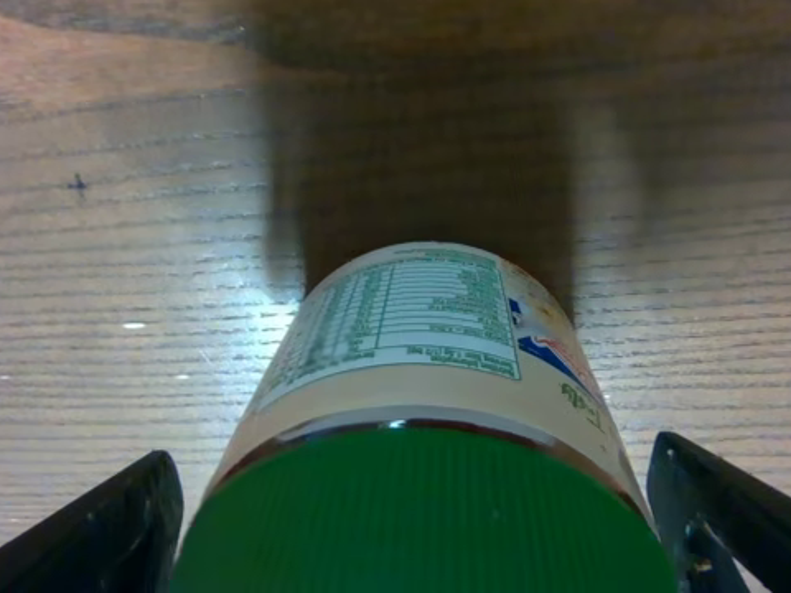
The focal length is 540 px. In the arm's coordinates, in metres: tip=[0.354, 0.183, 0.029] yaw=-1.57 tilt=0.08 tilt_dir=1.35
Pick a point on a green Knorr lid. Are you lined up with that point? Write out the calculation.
Green Knorr lid: pixel (394, 509)
Going straight down, the gripper lands at: (415, 371)
Error right in the picture: about 0.002 m
Error up in the picture: about 0.028 m (as if seen from straight overhead; perspective puts the point's pixel below the landing spot)
Picture right, in the arm's axes = (cos(yaw), sin(yaw)) = (cos(-1.57), sin(-1.57)) = (0.001, -1.000)
Picture up, in the arm's axes = (-sin(yaw), cos(yaw)) = (1.000, 0.001)
Move = error right * picture right + error up * picture up = 0.002 * (0.001, -1.000) + 0.028 * (1.000, 0.001) = (0.028, -0.002) m
Goal = tip + move = (0.354, 0.183) + (0.028, -0.002) = (0.382, 0.181) m
Distance to move = sqrt(0.028^2 + (-0.002)^2) = 0.028 m
Lined up (within 0.02 m)? 0.028 >= 0.02, so no
